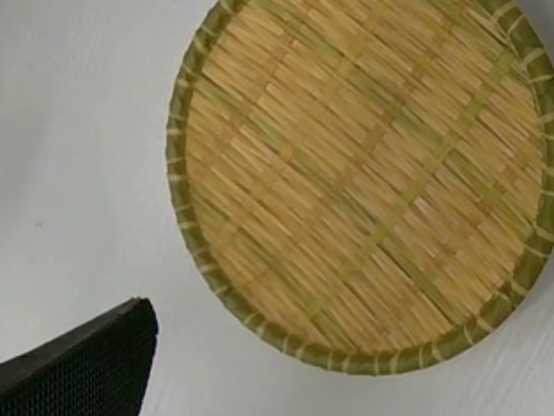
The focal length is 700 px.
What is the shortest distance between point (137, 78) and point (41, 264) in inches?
4.92

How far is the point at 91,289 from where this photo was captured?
0.39m

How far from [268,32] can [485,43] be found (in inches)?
3.73

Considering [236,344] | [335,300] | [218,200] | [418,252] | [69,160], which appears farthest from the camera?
[69,160]

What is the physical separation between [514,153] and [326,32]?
93mm

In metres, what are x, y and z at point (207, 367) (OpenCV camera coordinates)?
(-0.034, 0.080, 0.355)

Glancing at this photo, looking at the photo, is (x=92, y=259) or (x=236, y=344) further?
(x=92, y=259)

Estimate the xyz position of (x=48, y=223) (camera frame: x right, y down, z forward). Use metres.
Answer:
(-0.124, 0.009, 0.402)

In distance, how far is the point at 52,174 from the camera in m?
0.40

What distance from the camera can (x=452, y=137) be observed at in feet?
0.88

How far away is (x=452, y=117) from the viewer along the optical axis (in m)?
0.27

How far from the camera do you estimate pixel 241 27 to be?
303 millimetres

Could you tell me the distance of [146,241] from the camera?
0.37 meters

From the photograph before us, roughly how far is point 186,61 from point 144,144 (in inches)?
2.45

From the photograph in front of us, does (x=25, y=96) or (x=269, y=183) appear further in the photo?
(x=25, y=96)

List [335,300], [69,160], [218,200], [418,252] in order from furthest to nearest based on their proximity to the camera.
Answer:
[69,160] → [218,200] → [335,300] → [418,252]

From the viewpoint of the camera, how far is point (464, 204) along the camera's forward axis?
0.27m

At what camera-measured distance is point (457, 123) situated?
0.27 m

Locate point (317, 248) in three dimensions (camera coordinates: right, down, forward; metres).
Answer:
(0.018, 0.018, 0.304)

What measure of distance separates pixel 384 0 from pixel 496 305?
0.13m

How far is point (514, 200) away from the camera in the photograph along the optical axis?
252 millimetres

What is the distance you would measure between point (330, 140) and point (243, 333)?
10.7 centimetres

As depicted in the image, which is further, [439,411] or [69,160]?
[69,160]
